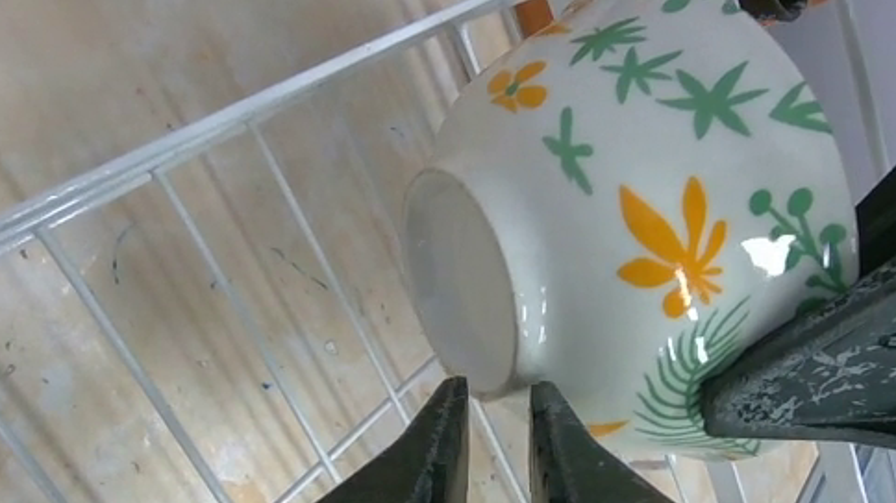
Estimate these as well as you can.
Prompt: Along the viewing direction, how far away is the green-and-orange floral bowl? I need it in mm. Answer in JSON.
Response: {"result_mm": 130}

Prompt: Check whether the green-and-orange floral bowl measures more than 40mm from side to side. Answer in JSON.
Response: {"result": true}

